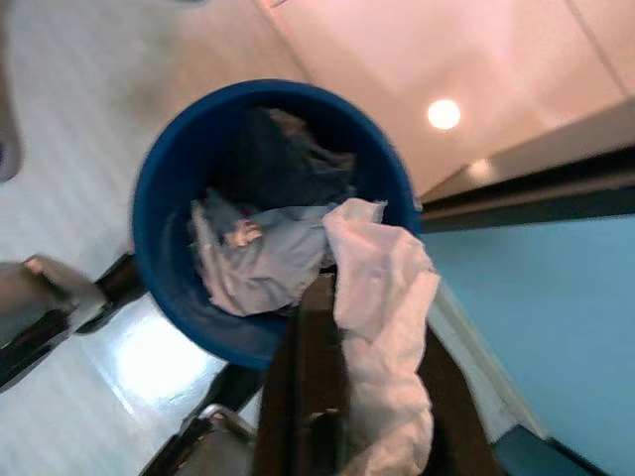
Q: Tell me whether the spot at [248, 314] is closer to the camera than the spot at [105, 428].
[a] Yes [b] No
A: a
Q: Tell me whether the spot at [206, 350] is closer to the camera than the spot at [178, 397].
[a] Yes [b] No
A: a
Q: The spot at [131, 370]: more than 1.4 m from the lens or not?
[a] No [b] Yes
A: a
